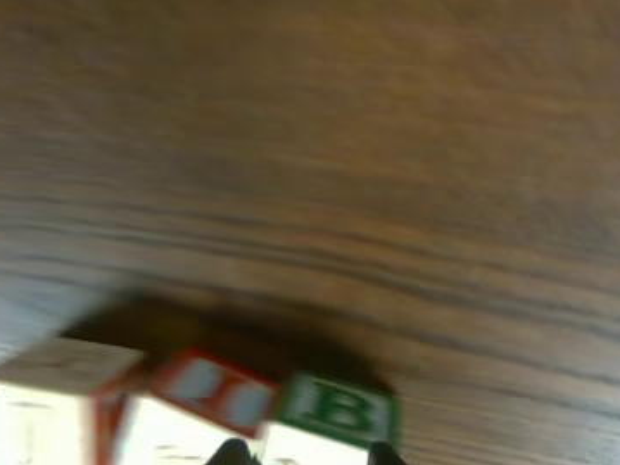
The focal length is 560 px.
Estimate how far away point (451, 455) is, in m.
0.150
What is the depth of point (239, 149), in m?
0.143
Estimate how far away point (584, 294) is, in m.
0.135
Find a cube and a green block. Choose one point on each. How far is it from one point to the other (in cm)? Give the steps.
Cube: pixel (54, 389), depth: about 13.3 cm
Green block: pixel (346, 412), depth: about 13.4 cm
Offset across the image: about 7.0 cm
Depth offset = 13.4 - 13.3 = 0.1 cm
Distance = sqrt(offset across the image^2 + depth offset^2) = sqrt(7.0^2 + 0.1^2) = 7.0 cm
